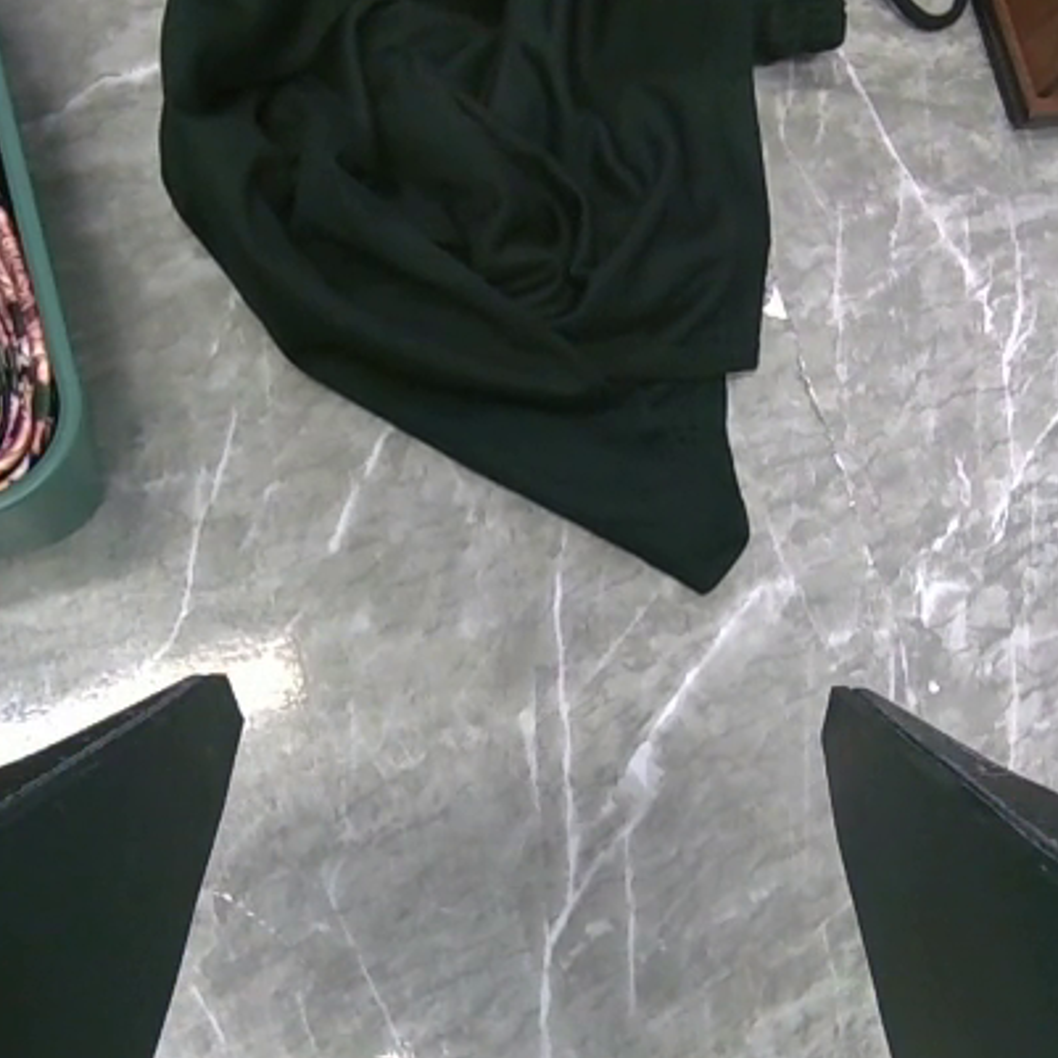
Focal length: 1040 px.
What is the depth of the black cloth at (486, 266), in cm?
36.4
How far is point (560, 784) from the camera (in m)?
0.35
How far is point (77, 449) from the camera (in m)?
0.26
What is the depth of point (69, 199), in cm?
34.6
